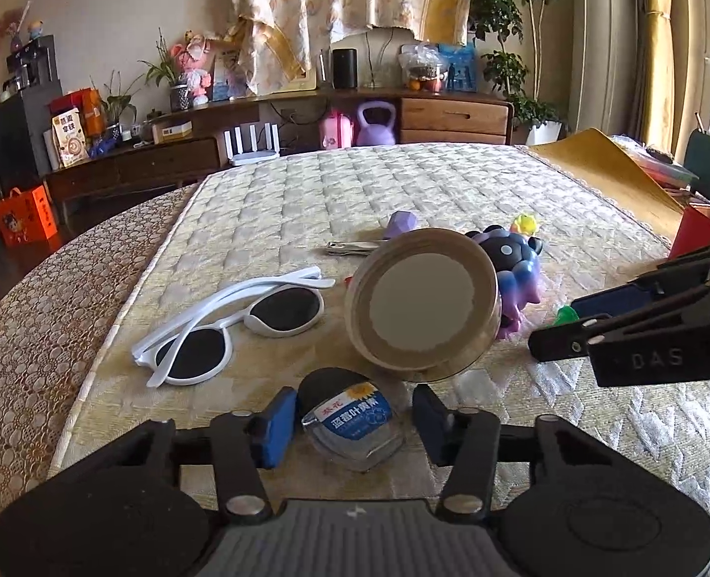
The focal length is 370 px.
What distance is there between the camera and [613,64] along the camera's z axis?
1201 millimetres

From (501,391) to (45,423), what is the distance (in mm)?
259

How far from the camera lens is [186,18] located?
1425 millimetres

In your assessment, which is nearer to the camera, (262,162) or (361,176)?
(361,176)

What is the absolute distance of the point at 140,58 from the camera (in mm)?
1525

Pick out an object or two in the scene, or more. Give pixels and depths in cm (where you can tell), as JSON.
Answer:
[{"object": "purple toy", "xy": [520, 279], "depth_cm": 18.4}, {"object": "bench", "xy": [254, 156]}, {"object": "round gold tin", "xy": [426, 304], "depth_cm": 17.4}, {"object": "blue label", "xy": [354, 423], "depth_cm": 13.6}, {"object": "white sunglasses", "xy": [194, 354], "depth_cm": 18.6}]

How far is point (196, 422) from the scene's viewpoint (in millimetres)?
158

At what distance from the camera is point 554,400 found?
0.531ft

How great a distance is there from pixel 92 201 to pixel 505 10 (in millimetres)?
2500

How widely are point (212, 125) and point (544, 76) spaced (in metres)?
1.682

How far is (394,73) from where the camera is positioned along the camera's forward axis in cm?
169.4

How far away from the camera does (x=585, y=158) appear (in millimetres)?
550

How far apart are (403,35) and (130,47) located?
59.03 inches

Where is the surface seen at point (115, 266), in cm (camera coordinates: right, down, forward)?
(-22.4, -2.3, 29.7)

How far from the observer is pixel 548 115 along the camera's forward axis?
4.884 feet

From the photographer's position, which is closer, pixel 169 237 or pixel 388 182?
pixel 169 237

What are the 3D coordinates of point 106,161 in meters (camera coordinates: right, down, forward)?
(-1.283, -0.678, 1.538)

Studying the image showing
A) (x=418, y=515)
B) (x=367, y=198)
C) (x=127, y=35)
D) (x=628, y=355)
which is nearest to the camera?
(x=418, y=515)
